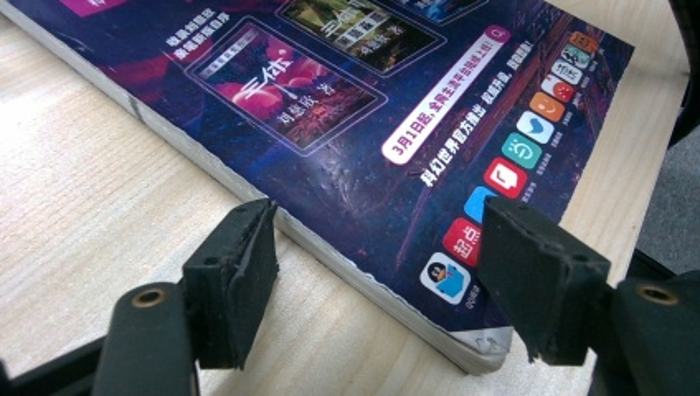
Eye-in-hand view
(1) Estimate the distance between the camera and the spot at pixel 545,330. Answer in m. A rough figure will do.
Solution: About 0.07 metres
(2) If you measured straight from the spot at pixel 344,221 to the spot at pixel 230,312 with a ruler, what would you get in m? A rough figure will do.
Solution: About 0.04 metres
(3) The spot at pixel 494,68 is how far from the camera in m? A rough figure will do.
Solution: About 0.14 metres
(4) I want the one farther from the camera, the spot at pixel 230,312 or the spot at pixel 400,278.
Solution: The spot at pixel 400,278
(5) Which lies at a shorter distance from the camera: the spot at pixel 306,144 or the spot at pixel 167,23?
Solution: The spot at pixel 306,144
(6) What's the depth of the spot at pixel 344,221 in this frame in m? A rough figure will do.
Solution: About 0.09 metres
